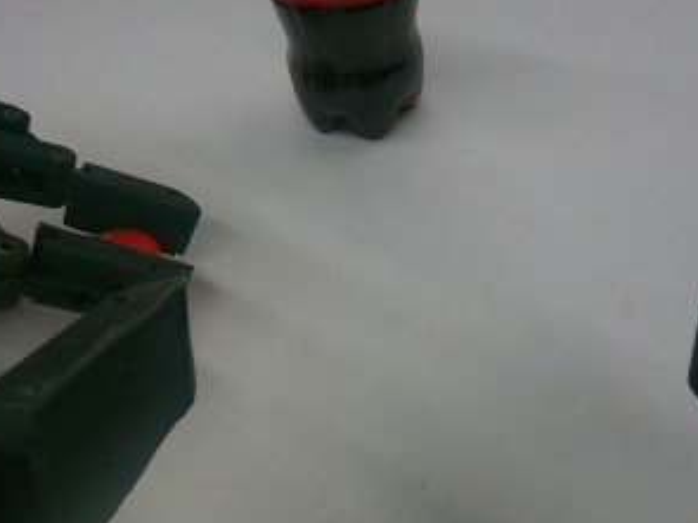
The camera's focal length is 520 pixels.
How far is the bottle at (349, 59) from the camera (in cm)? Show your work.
True size ≈ 5.8 cm
Edge pixels: (287, 59), (422, 59)
Size in pixels = 422 − 287 = 135 px
Depth = focal length × true size / size in pixels = 520 × 5.8 / 135 = 22.3 cm
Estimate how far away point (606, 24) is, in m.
0.286
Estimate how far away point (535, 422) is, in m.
0.155
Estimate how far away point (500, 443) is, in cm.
15.2
